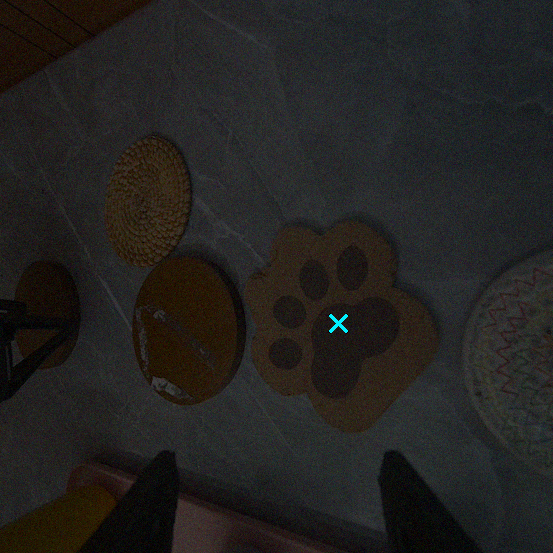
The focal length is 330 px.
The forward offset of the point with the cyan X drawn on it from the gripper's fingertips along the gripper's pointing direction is 4.3 in.
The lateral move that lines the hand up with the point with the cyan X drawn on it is 1.4 in to the right.
